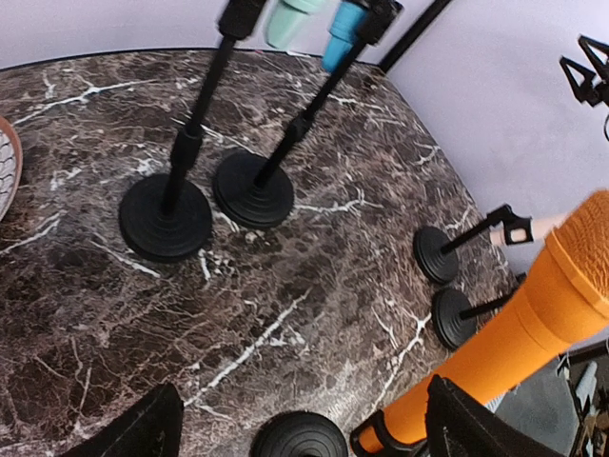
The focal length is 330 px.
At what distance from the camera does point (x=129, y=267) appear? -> 311 mm
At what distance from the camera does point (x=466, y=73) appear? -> 722 mm
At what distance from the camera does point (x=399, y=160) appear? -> 641 mm
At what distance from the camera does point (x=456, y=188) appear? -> 717 mm
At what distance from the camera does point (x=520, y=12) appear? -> 548 mm
